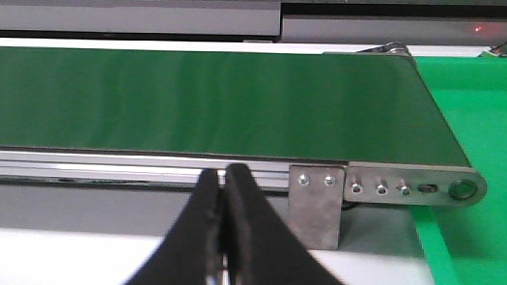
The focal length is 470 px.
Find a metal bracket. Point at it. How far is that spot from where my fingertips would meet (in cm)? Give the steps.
Where the fingertips would meet: at (232, 203), depth: about 11.7 cm
Metal bracket: at (316, 185), depth: about 29.6 cm
Forward = object depth - fingertip depth = 29.6 - 11.7 = 17.9 cm
Right of the fingertips: about 5.7 cm
Down from the fingertips: about 3.8 cm
Distance = sqrt(forward^2 + right^2 + down^2) = sqrt(17.9^2 + 5.7^2 + 3.8^2) = 19.2 cm
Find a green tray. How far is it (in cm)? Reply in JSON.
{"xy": [479, 258], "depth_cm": 30.7}
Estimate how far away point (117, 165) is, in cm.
30.6
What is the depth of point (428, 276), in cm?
30.0
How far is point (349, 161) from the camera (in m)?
0.290
